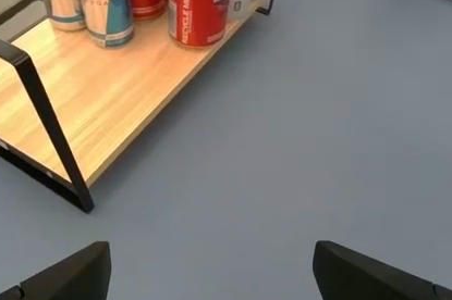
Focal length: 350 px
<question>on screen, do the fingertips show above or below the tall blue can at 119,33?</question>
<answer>below</answer>
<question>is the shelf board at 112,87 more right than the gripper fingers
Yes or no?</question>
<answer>no</answer>
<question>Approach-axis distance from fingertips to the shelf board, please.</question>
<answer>27.4 centimetres</answer>
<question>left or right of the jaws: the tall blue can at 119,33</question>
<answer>left</answer>
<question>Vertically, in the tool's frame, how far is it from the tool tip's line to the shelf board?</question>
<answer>up: 3.8 centimetres</answer>
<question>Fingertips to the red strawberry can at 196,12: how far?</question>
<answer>32.3 centimetres</answer>
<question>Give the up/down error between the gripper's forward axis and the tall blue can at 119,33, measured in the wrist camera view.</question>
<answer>up: 9.2 centimetres</answer>
